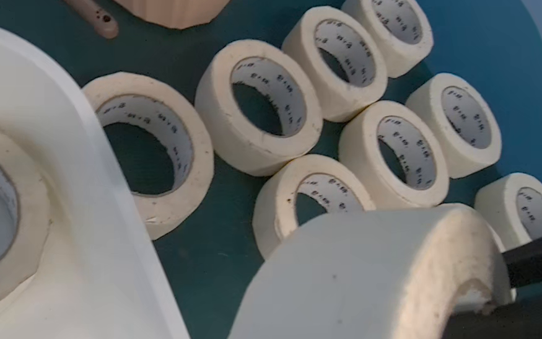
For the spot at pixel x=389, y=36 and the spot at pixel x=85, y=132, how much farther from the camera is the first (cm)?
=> 28.4 cm
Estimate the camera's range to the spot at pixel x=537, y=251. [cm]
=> 17.0 cm
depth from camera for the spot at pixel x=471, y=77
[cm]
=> 58.2 cm
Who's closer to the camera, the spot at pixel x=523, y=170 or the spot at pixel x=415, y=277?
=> The spot at pixel x=415, y=277
